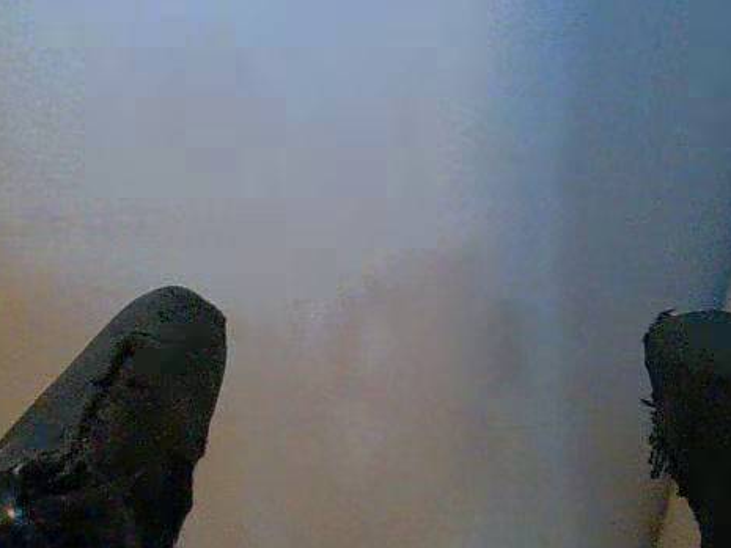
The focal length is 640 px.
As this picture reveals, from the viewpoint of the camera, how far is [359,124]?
0.270m

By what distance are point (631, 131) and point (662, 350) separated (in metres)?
0.185

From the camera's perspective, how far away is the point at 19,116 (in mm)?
294

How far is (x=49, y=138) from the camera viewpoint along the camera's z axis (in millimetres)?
299

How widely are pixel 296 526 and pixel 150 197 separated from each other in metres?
0.272

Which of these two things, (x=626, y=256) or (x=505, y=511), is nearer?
(x=626, y=256)

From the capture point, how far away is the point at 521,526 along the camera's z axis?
1.383 feet

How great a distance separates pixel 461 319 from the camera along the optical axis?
32.6 cm

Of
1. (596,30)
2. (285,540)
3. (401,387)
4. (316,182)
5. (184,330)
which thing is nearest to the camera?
(184,330)

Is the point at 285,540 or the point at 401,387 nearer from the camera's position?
the point at 401,387

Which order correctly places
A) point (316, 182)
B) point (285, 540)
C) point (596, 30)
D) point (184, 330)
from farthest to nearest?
point (285, 540)
point (316, 182)
point (596, 30)
point (184, 330)

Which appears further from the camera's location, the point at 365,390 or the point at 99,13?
the point at 365,390

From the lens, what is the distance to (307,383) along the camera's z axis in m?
0.373

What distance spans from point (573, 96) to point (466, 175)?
0.055 m

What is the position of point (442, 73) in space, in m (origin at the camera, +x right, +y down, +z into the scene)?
(0.031, -0.080, 0.252)

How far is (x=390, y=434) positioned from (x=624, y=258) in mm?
178

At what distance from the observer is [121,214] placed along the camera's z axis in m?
0.319

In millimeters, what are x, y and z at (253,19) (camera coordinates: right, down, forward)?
(-44, -101, 252)

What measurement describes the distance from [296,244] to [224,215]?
37 mm

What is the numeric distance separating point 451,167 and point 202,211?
123 millimetres

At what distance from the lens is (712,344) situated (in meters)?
0.085

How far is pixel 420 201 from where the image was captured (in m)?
0.288

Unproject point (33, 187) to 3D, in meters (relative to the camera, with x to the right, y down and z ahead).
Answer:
(-0.163, -0.043, 0.317)
